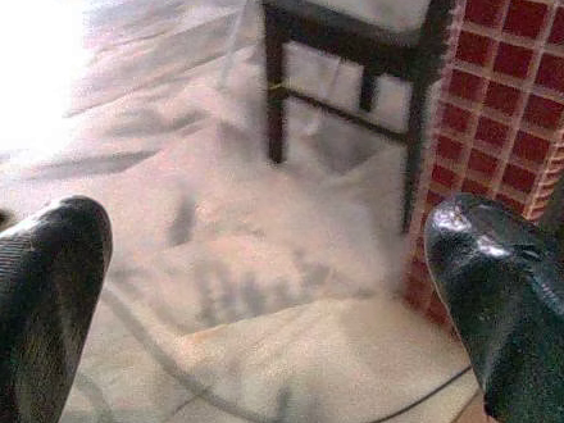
1. camera-to-brick pillar @ (544, 59) minus camera-to-pixel (447, 260) in inches? Round it.
The brick pillar @ (544, 59) is 18 inches farther back.
2. Depth check: is pixel (487, 55) in front of pixel (274, 263) from the camera's point of view?
Yes.
3. From where this photo was taken, how far away is pixel (227, 328) in inches? Round it.
It's 36 inches away.
4. For this image, determine the depth of pixel (285, 308). In inches, please. Round it.
About 37 inches.
5. From this vantage point, how far off is pixel (349, 378) in inches? Round it.
It's about 33 inches away.
6. From where this photo was taken, how far away is pixel (403, 305) in inches? Round it.
Roughly 37 inches from the viewpoint.
